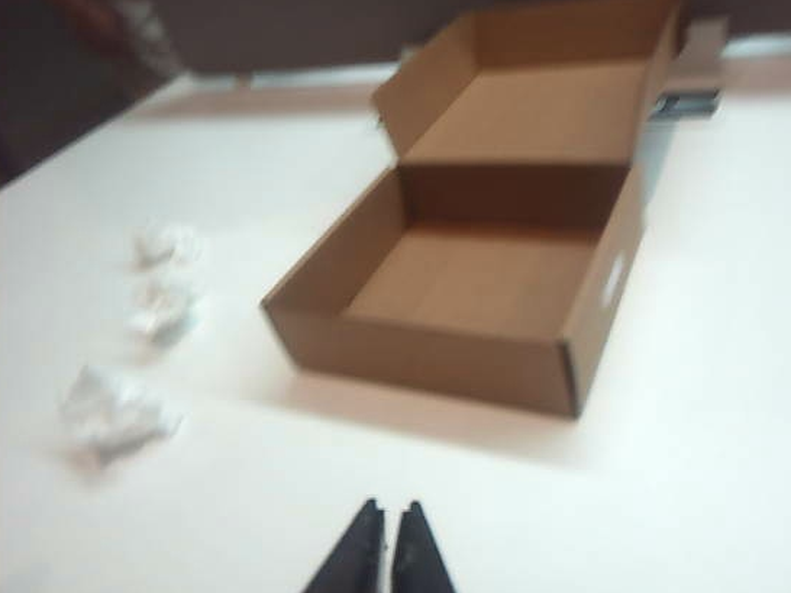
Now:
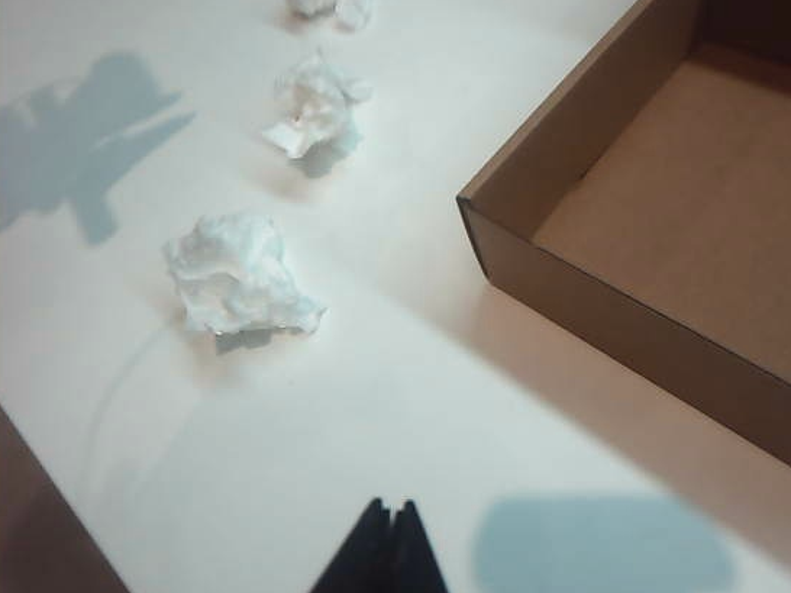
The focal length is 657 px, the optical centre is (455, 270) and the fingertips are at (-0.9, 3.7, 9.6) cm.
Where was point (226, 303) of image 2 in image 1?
[106, 419]
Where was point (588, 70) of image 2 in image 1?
[336, 229]
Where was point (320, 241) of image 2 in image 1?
[175, 382]
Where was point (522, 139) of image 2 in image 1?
[301, 265]
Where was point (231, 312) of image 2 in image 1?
[110, 424]
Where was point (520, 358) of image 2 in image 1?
[325, 402]
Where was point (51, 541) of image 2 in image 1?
out of view
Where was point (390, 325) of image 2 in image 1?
[232, 413]
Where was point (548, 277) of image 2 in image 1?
[339, 339]
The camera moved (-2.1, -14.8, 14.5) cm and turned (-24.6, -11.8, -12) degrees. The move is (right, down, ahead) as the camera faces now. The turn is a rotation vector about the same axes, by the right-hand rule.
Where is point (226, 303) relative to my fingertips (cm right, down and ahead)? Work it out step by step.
In image 1: (106, 419)
Lens distortion: small
With the camera's turn undone = (106, 419) rotated by (24.6, 11.8, 12) degrees = (268, 75)
Disparity in y = 75 - 303 = -228 px
Pixels from centre = 75 - 270 = -195 px
Depth = (focal length · move down - pixels from centre · move ahead) / disparity = (657 · (-14.8) - (-195) · 14.5) / (-228) = (-9723.6 - (-2827.5)) / (-228) = -6896.1 / (-228) = 30.2 cm
Right of the camera = (x - centre x) · depth / focal length = (226 - 455) · 30.2 / 657 = -10.5 cm
Down from the camera = (y - centre y) · depth / focal length = (303 - 270) · 30.2 / 657 = 1.5 cm
From the fingertips = (right, down, depth) - fingertips = (-10.5, 1.5, 30.2) - (-0.9, 3.7, 9.6) = (-9.6, -2.2, 20.6) cm
Would closing now pinch that exact spot? no
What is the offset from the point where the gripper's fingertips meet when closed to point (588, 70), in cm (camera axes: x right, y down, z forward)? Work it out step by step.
In image 1: (336, 229)
Lens distortion: small
With the camera's turn undone = (336, 229) rotated by (24.6, 11.8, 12) degrees = (512, -91)
Disparity in y = -91 - 70 = -161 px
Pixels from centre = -91 - 270 = -361 px
Depth = (focal length · move down - pixels from centre · move ahead) / disparity = (657 · (-14.8) - (-361) · 14.5) / (-161) = (-9723.6 - (-5234.5)) / (-161) = -4489.1 / (-161) = 27.9 cm
Right of the camera = (x - centre x) · depth / focal length = (588 - 455) · 27.9 / 657 = 5.6 cm
Down from the camera = (y - centre y) · depth / focal length = (70 - 270) · 27.9 / 657 = -8.5 cm
From the fingertips = (right, down, depth) - fingertips = (5.6, -8.5, 27.9) - (-0.9, 3.7, 9.6) = (6.5, -12.2, 18.3) cm
Would closing now pinch that exact spot? no
